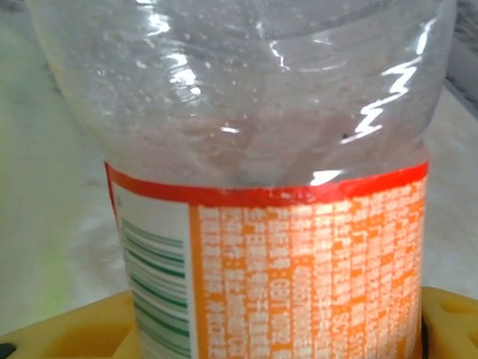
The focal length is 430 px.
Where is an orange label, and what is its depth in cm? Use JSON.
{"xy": [281, 298], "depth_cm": 5.2}
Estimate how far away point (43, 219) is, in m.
0.47
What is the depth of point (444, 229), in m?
0.58
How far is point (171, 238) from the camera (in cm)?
5.2
